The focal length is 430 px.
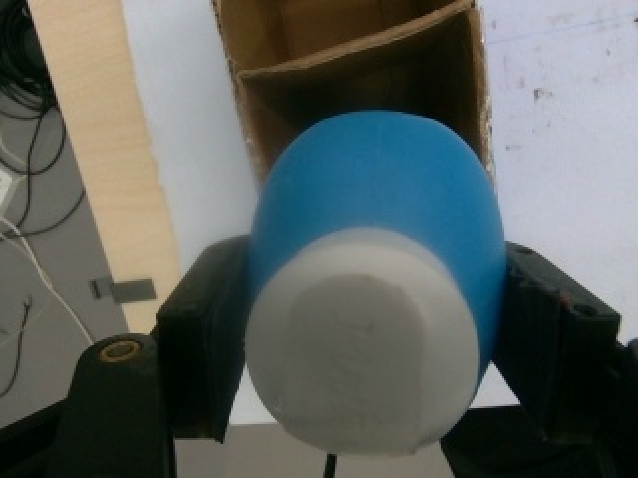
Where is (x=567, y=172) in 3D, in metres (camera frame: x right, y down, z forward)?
(0.188, -0.051, 0.324)

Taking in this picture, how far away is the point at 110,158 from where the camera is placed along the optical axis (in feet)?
1.282

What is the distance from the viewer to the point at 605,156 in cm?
31.7

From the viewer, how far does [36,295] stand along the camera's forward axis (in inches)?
46.75

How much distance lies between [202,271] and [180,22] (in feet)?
1.069

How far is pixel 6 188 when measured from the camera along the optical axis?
1.124 metres

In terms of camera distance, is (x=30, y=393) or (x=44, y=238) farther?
(x=30, y=393)

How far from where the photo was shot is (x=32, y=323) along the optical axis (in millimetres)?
1211

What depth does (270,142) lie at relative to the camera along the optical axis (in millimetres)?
207

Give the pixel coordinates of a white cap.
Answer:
(363, 363)

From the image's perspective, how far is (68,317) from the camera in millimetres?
1188

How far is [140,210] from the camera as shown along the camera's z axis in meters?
0.397

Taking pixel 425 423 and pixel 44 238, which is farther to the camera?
pixel 44 238

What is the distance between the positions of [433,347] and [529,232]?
315 millimetres

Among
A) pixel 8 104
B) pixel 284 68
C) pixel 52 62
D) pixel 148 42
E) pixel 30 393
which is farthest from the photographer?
pixel 30 393

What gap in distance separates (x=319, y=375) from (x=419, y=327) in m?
0.017

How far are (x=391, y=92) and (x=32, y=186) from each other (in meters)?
1.115

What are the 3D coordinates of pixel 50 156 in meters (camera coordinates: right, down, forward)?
(-0.673, -0.208, 1.087)
